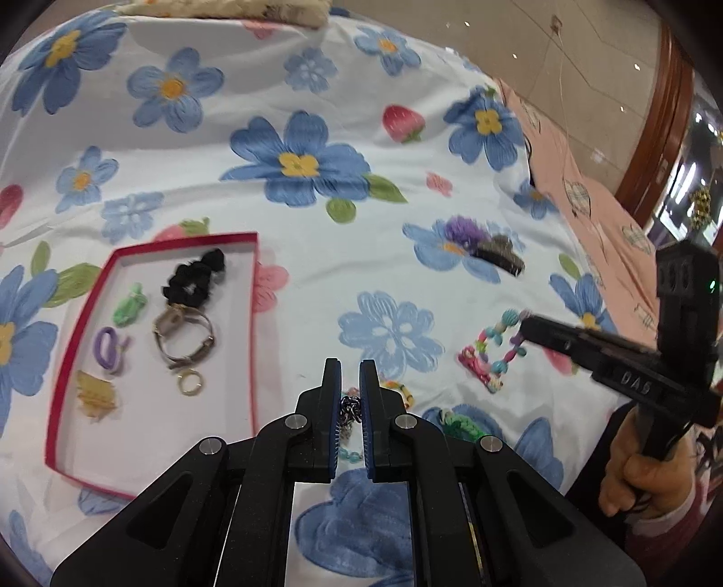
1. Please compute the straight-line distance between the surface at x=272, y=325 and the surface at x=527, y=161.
approx 72.6 cm
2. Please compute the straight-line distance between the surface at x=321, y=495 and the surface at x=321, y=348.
approx 13.4 cm
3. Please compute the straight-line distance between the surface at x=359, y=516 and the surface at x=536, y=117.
approx 120.4 cm
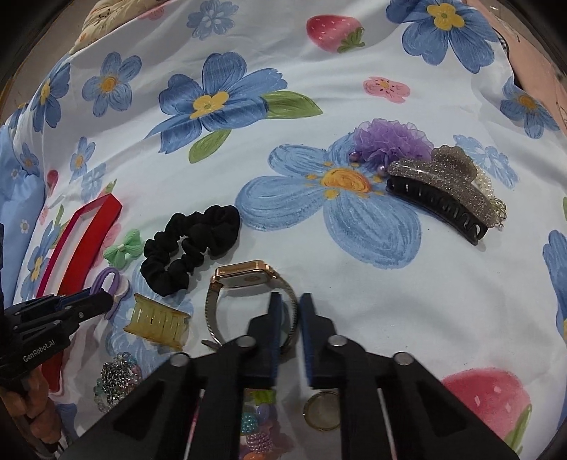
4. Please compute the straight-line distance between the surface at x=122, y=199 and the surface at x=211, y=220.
approx 21.7 cm
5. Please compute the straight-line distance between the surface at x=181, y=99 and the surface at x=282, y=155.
approx 32.1 cm
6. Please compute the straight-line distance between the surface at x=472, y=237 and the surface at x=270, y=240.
approx 15.0 cm
